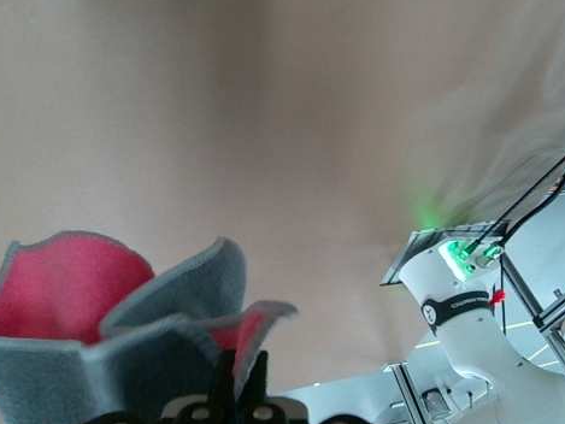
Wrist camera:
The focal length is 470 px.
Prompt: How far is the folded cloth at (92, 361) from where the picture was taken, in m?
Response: Somewhere near 0.155m.

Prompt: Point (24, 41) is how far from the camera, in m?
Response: Maybe 0.417m.

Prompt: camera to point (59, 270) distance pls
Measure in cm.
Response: I'd estimate 18.7cm.

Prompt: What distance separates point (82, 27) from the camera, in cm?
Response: Approximately 42.0cm.

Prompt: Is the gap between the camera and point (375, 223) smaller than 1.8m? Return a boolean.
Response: true

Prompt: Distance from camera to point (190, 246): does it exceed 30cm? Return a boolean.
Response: true

